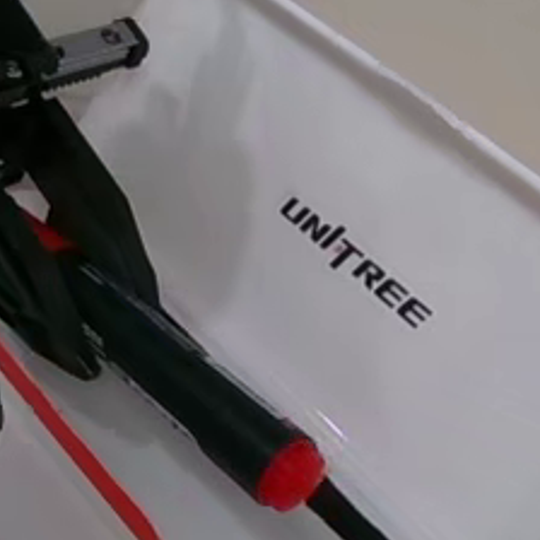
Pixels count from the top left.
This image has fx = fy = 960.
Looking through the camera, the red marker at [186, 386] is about 0.243 meters away.
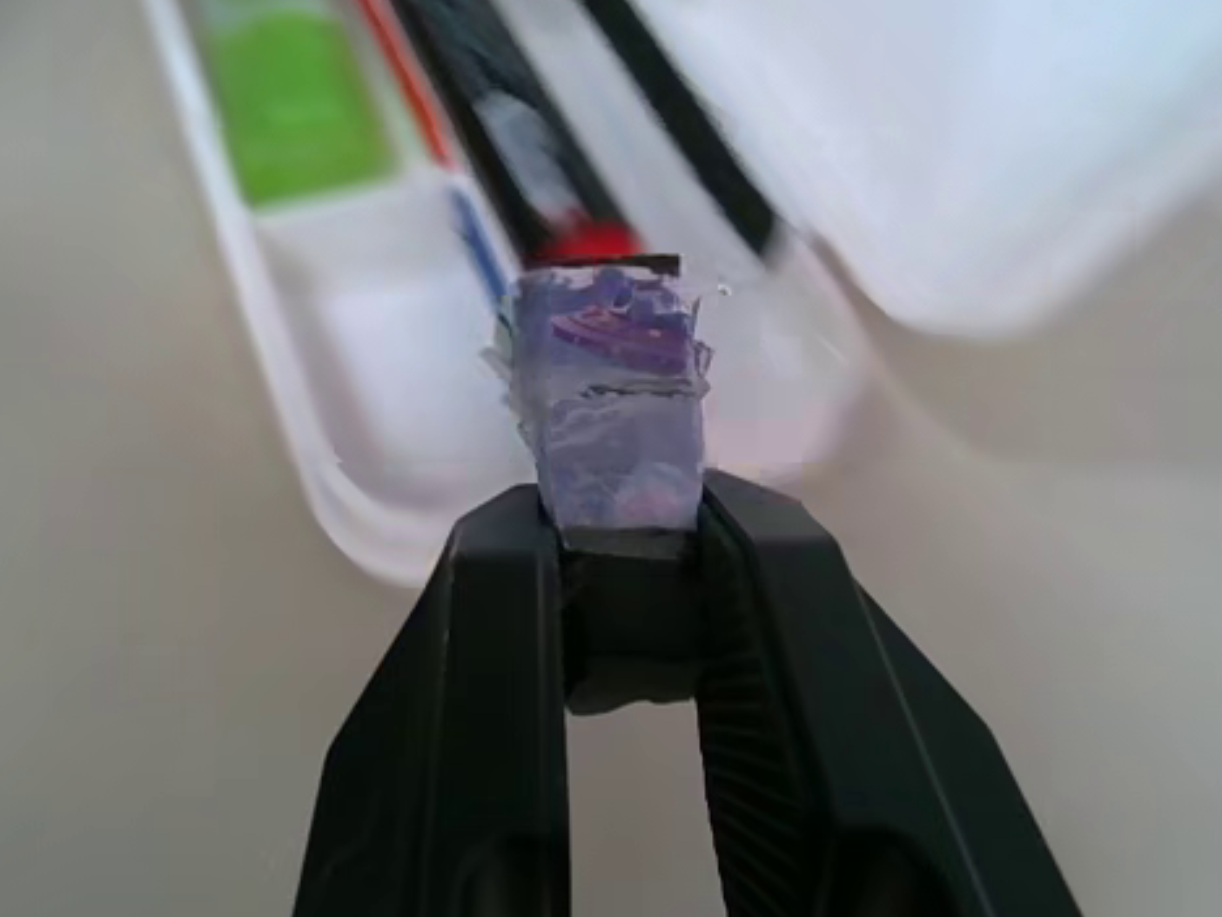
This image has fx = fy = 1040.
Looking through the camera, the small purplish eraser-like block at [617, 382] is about 0.094 meters away.
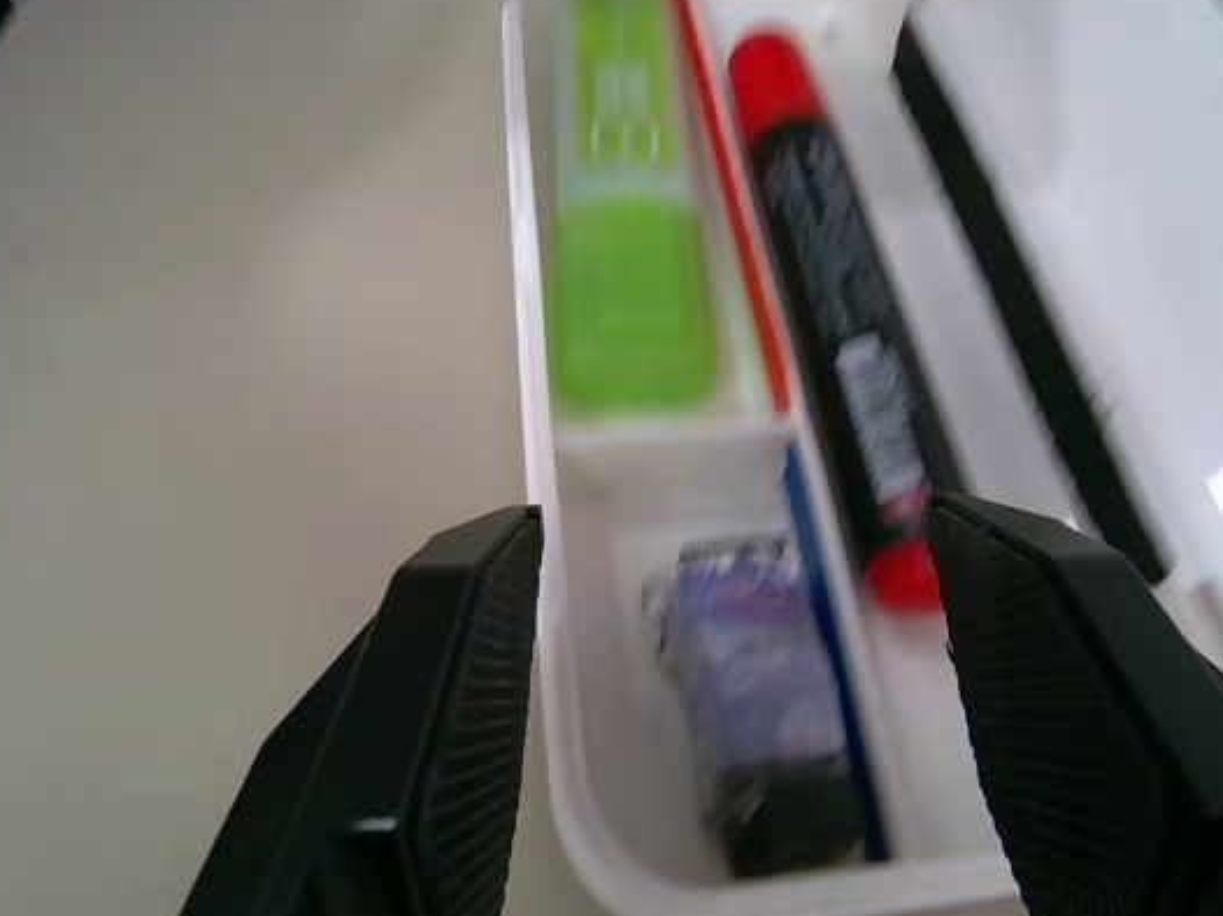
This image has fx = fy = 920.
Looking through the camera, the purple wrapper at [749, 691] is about 0.129 meters away.
